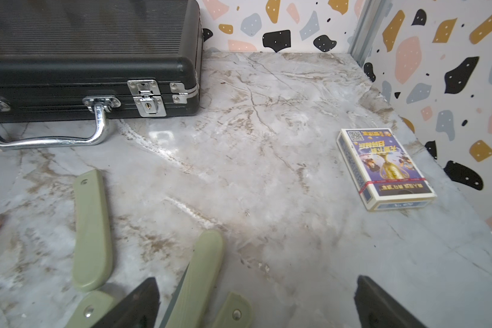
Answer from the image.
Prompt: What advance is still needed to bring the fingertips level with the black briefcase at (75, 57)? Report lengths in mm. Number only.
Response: 152

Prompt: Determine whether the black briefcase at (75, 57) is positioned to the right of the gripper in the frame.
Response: no

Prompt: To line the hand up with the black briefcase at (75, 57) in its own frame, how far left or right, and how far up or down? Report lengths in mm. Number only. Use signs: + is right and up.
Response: -175, 93

